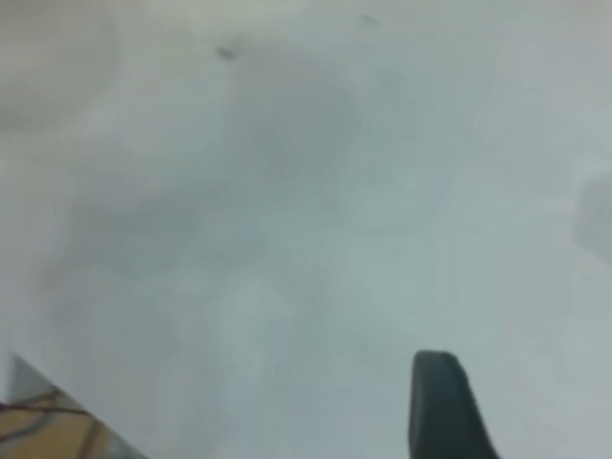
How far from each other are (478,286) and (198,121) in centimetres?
14.5

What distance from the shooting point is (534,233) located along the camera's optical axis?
23.6 centimetres

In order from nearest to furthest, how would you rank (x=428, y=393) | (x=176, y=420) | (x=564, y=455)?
(x=428, y=393) → (x=564, y=455) → (x=176, y=420)

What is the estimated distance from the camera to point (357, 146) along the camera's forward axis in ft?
0.86

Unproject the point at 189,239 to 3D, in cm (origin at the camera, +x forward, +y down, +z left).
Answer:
(32.0, 0.5, 5.7)

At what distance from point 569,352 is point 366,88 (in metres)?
0.12

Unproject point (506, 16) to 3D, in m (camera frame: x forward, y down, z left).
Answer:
(0.225, -0.072, -0.068)

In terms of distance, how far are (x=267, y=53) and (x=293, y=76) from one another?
1.6 cm

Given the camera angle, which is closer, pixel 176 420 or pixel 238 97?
pixel 238 97

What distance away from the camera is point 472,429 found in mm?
96

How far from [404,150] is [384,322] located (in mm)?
73

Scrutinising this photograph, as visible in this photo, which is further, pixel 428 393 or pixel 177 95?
pixel 177 95

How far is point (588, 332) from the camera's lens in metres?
0.23

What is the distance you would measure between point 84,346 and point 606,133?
0.30 metres

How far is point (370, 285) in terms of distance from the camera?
10.81 inches

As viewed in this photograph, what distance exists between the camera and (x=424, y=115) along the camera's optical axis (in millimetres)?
247

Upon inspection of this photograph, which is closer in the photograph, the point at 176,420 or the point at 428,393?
the point at 428,393

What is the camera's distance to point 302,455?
0.32 m

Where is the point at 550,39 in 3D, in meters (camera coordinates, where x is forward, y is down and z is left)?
(0.220, -0.063, -0.080)

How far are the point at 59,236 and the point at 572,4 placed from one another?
0.28 meters

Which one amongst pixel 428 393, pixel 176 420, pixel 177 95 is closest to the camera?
pixel 428 393

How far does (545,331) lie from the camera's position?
24.2cm

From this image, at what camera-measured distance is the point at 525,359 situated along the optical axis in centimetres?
24.9
